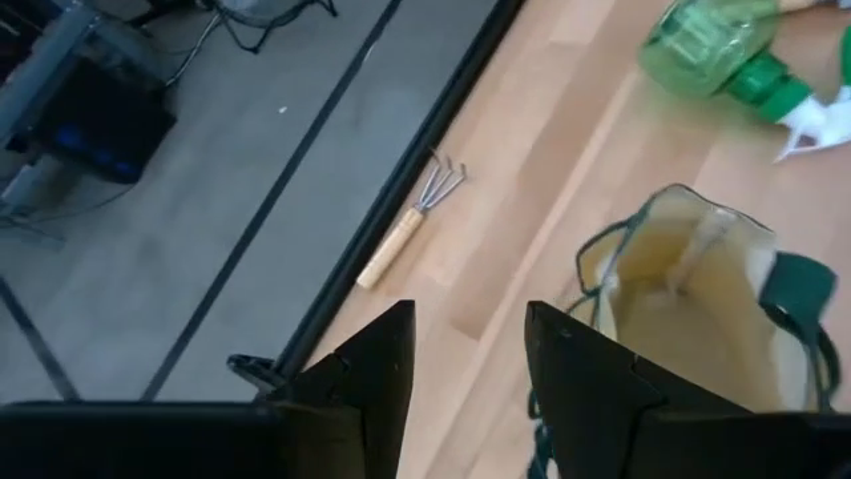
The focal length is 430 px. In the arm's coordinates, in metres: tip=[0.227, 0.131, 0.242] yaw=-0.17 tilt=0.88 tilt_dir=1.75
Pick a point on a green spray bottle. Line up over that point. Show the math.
Green spray bottle: pixel (705, 55)
Where the gripper would land: (574, 409)
Gap right in the image ≈ 0.136 m
Gap up in the image ≈ 0.234 m
Image right, in the arm's axes = (cos(yaw), sin(yaw)) = (cos(-0.17), sin(-0.17)) = (0.986, -0.169)
Image up, in the arm's axes = (-sin(yaw), cos(yaw)) = (0.169, 0.986)
Move = gap right · image right + gap up · image up = 0.136 · (0.986, -0.169) + 0.234 · (0.169, 0.986) = (0.174, 0.208) m
Target = tip + move = (0.227, 0.131) + (0.174, 0.208) = (0.401, 0.339) m
Length of the move = √(0.174² + 0.208²) = 0.271 m
Already lined up (within 0.02 m)? 0.271 ≥ 0.02, so no
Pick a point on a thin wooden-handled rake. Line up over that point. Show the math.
Thin wooden-handled rake: pixel (447, 177)
Where the gripper would land: (574, 409)
Gap right in the image ≈ -0.093 m
Gap up in the image ≈ 0.229 m
Image right, in the arm's axes = (cos(yaw), sin(yaw)) = (cos(-0.17), sin(-0.17)) = (0.986, -0.169)
Image up, in the arm's axes = (-sin(yaw), cos(yaw)) = (0.169, 0.986)
Move = gap right · image right + gap up · image up = -0.093 · (0.986, -0.169) + 0.229 · (0.169, 0.986) = (-0.053, 0.242) m
Target = tip + move = (0.227, 0.131) + (-0.053, 0.242) = (0.174, 0.373) m
Length of the move = √((-0.053)² + 0.242²) = 0.248 m
Already lined up (within 0.02 m)? 0.248 ≥ 0.02, so no
